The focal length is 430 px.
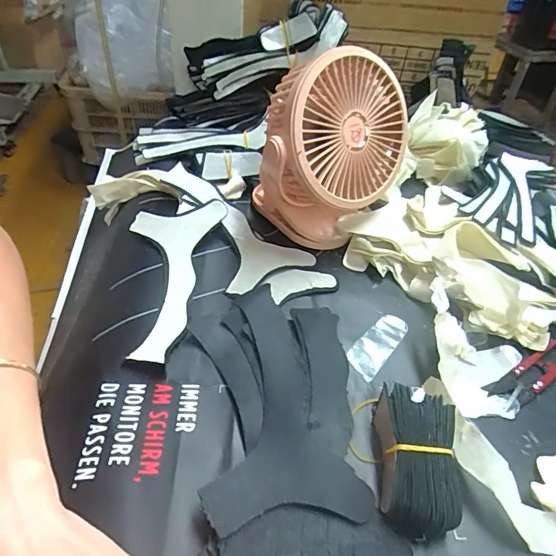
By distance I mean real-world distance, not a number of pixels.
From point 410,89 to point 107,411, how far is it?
2.045ft

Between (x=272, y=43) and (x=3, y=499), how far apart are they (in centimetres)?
53.1

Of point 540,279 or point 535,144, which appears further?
point 535,144

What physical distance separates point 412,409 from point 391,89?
266 mm

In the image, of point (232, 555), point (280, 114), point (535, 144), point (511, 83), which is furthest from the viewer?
point (511, 83)

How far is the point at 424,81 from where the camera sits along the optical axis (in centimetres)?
63.1

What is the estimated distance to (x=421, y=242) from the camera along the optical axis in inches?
15.90

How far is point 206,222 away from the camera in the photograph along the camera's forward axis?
16.37 inches

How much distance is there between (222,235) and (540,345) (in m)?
0.297

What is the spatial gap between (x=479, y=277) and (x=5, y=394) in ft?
1.111

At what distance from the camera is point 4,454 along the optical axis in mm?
208

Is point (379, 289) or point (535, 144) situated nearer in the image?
point (379, 289)

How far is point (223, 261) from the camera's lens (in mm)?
413

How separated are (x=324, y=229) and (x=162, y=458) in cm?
25.0

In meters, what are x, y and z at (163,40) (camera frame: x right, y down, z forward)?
(-0.302, -0.626, 1.128)

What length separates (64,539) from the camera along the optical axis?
202 millimetres

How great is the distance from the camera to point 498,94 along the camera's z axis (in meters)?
2.109

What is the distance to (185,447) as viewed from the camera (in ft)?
0.899

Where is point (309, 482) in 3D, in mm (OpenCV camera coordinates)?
(18, 119, 250)

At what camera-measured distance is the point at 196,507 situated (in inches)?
9.87

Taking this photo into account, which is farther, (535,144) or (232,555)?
(535,144)

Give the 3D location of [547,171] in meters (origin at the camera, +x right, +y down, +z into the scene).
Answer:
(0.305, -0.120, 0.485)

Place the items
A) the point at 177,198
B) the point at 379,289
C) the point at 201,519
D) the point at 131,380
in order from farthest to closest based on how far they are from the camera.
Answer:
1. the point at 177,198
2. the point at 379,289
3. the point at 131,380
4. the point at 201,519
